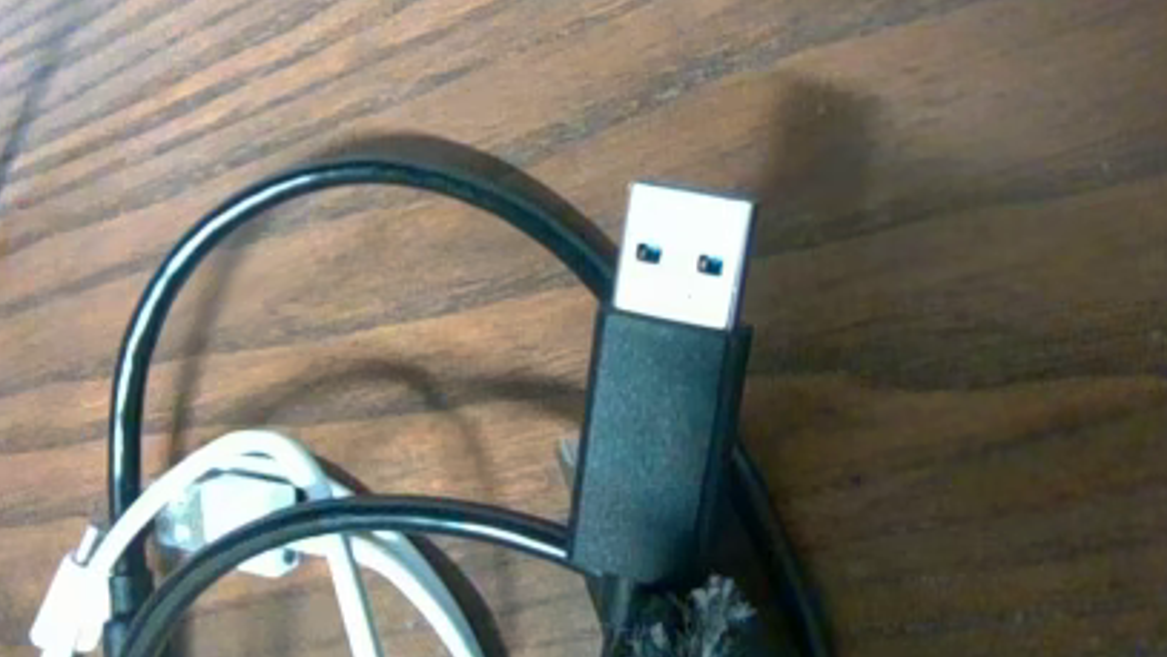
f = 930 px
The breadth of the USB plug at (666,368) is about 1.4 cm.
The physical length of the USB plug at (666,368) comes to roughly 3.7 cm.
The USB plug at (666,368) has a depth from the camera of 8.6 cm.
